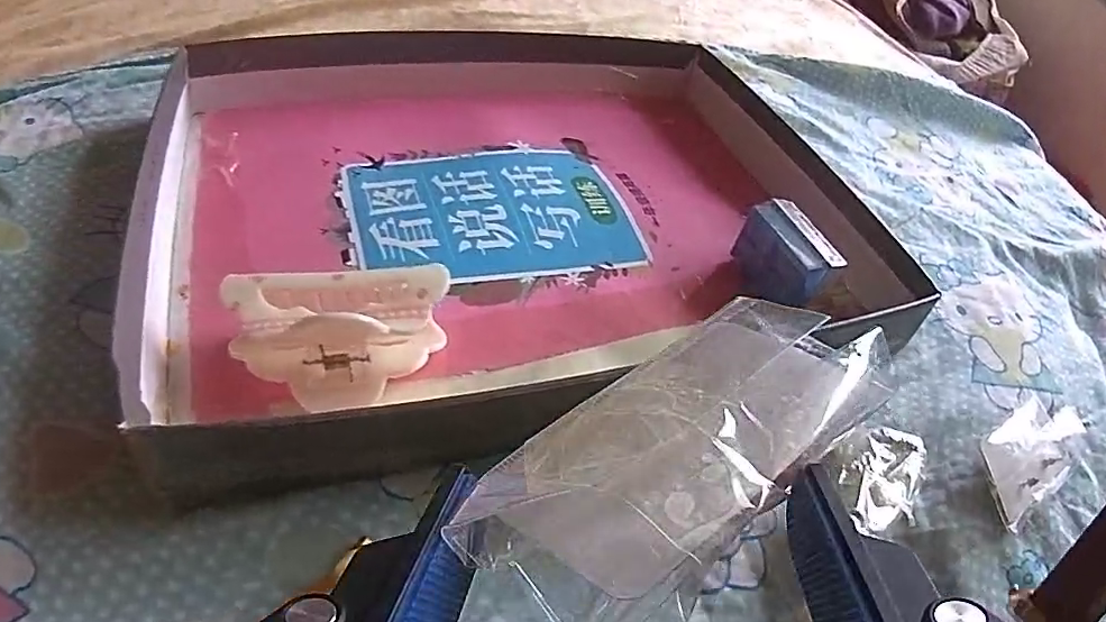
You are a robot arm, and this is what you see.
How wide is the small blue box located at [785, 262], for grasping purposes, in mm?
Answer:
Maybe 45 millimetres.
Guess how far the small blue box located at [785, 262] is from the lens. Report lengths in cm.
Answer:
28.2 centimetres, roughly.
